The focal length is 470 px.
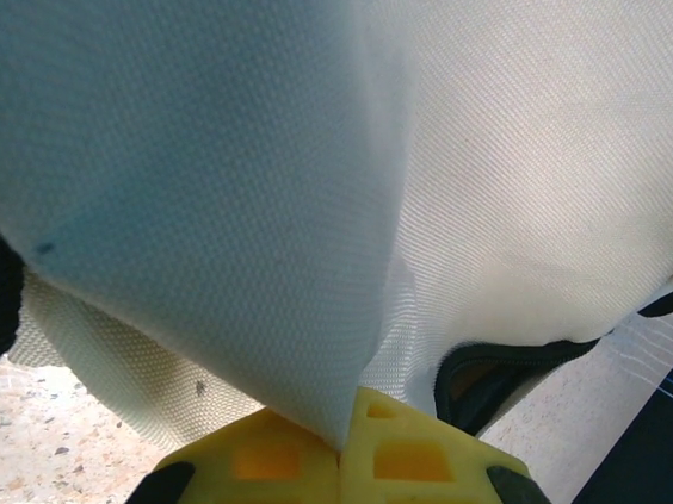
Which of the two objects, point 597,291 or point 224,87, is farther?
point 597,291

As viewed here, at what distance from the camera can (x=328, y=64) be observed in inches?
2.49

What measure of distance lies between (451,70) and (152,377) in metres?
0.10

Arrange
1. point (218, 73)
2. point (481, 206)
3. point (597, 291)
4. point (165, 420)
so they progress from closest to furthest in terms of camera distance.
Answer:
point (218, 73)
point (165, 420)
point (481, 206)
point (597, 291)

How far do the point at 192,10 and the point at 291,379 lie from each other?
4.8 cm

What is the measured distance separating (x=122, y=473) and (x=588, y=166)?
15.9 centimetres

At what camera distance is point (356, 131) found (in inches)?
2.79

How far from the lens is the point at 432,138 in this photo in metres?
0.12

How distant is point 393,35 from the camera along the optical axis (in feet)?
0.32

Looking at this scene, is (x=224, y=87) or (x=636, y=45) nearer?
(x=224, y=87)

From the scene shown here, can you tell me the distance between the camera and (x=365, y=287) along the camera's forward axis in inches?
2.95

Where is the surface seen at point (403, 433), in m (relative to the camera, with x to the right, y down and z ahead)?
(0.010, 0.028, 0.072)

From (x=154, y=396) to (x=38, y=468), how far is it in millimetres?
47

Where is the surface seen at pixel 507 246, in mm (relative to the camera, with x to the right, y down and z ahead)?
(52, -2, 141)

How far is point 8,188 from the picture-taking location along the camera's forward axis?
0.04 m

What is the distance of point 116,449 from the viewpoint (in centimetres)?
12.6

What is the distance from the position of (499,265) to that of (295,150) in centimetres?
10.2

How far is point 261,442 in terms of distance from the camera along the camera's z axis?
0.232 feet

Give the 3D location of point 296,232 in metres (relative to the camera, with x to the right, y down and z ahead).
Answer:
(-0.005, -0.003, 0.062)

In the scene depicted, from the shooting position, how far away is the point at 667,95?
0.12 metres

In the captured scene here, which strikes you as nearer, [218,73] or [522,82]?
[218,73]

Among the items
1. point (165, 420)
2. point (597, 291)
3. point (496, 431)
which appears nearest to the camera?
point (165, 420)
